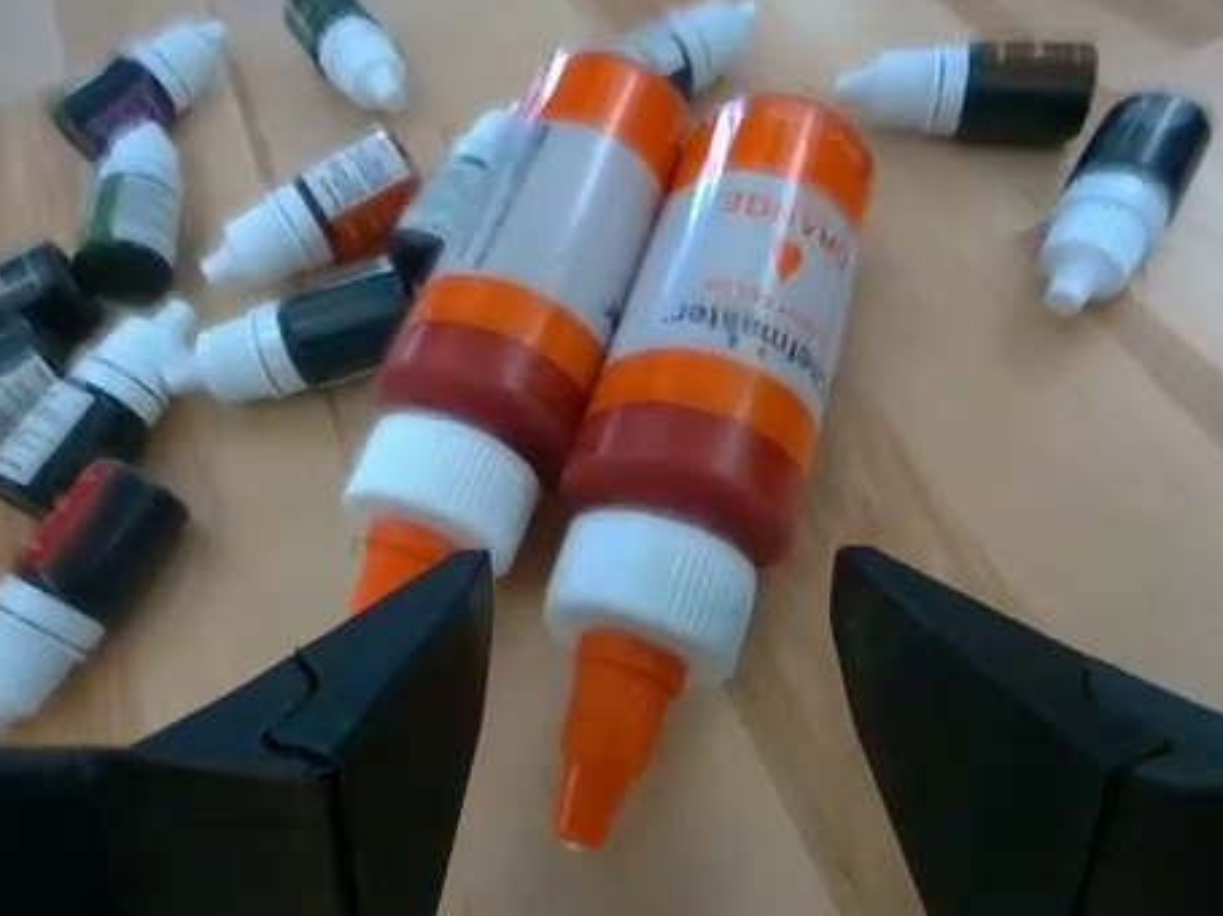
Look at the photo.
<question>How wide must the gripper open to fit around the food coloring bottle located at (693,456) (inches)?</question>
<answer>1.3 in.</answer>
